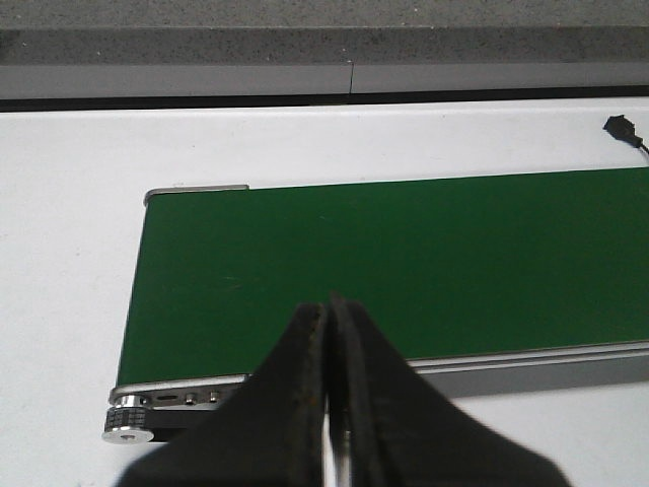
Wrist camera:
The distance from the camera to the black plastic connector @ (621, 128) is 53.6 cm.
